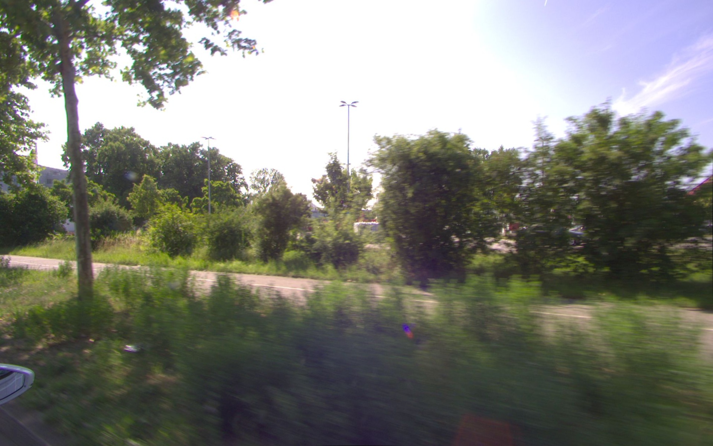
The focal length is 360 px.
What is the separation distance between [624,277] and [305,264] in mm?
8828

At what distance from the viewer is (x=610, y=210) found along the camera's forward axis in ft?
27.4

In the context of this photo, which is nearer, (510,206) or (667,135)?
(667,135)

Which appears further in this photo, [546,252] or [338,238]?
[338,238]

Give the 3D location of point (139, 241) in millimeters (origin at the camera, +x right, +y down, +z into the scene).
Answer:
(-11671, 589, 19604)

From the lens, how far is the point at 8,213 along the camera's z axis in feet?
94.9

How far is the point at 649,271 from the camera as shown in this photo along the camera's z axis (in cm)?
806

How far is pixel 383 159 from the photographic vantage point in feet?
33.0

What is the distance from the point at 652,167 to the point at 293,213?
35.7 ft

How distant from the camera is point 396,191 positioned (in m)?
10.2

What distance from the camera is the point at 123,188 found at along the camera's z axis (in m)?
67.8

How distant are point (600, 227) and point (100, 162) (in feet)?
271

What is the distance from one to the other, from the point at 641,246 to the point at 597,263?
3.49ft

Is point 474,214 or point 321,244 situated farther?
point 321,244

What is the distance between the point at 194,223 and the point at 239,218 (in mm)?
5005

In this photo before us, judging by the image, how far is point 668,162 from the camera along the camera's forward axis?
7.99m

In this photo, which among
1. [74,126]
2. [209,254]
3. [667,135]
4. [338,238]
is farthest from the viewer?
[209,254]

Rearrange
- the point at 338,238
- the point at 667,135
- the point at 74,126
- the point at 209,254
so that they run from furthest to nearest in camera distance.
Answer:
the point at 209,254 > the point at 338,238 > the point at 667,135 > the point at 74,126

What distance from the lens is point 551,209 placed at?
8.39m

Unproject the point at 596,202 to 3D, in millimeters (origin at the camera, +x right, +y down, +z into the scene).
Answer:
(5130, -562, 7794)

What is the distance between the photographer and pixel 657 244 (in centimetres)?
831

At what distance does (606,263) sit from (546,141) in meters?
3.18

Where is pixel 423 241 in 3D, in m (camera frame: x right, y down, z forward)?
(1.71, 0.28, 9.35)
